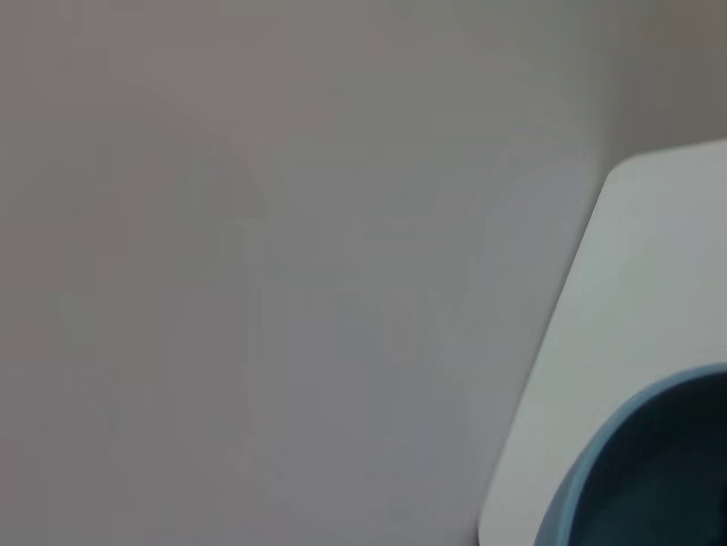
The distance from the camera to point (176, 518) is 0.28 m.
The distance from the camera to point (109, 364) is 0.27 m.
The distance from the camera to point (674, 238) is 0.55 m.
